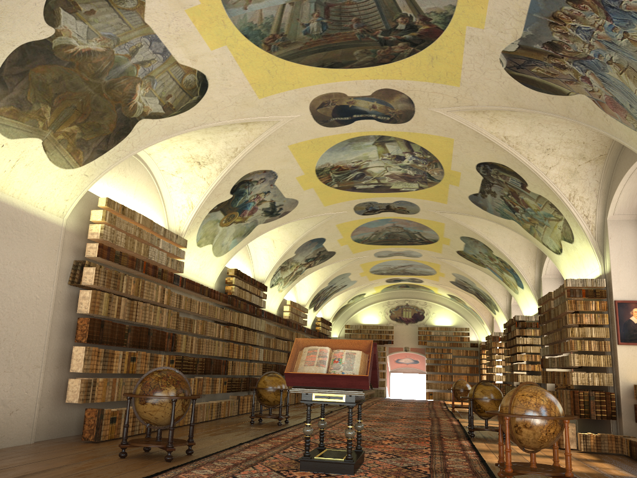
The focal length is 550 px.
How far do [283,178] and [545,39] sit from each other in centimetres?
896

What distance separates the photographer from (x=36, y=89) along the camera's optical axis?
8814 mm

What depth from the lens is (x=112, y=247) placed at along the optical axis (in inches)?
469

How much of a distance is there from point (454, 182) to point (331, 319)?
905 inches

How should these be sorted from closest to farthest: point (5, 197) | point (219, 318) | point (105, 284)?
1. point (5, 197)
2. point (105, 284)
3. point (219, 318)

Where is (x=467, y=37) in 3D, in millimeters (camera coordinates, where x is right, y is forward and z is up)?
(2571, 9517, 3663)

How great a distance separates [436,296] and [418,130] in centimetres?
2644

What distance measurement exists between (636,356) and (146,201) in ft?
40.0

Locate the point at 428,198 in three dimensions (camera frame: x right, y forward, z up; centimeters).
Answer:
(372, 1870, 173)

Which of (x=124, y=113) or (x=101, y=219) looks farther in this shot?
(x=101, y=219)

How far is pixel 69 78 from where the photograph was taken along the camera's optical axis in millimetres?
9098

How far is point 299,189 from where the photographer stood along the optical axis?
1740 centimetres

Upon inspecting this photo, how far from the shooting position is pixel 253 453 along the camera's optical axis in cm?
960

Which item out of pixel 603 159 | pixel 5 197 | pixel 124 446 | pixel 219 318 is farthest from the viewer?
pixel 219 318

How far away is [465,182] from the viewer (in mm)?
16132

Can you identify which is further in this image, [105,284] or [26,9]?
[105,284]

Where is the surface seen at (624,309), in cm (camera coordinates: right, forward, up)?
(693, 1250, -134)

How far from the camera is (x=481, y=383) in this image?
47.6 ft

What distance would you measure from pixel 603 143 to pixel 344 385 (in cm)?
828

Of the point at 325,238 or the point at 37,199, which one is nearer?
the point at 37,199

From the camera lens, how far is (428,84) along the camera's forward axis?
11.4m

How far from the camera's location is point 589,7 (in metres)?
7.60

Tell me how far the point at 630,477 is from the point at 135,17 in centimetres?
1080
